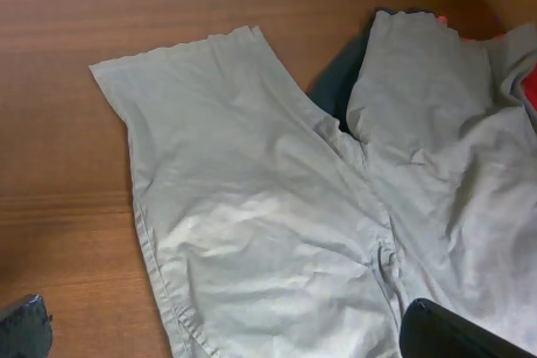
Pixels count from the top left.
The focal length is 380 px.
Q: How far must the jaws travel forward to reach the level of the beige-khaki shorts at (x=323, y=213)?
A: 10.7 inches
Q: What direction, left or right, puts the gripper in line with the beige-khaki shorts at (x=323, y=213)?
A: Right
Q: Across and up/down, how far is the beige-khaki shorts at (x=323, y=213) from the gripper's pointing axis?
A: Right by 4.0 inches, down by 5.0 inches
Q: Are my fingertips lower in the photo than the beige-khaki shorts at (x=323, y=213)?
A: Yes
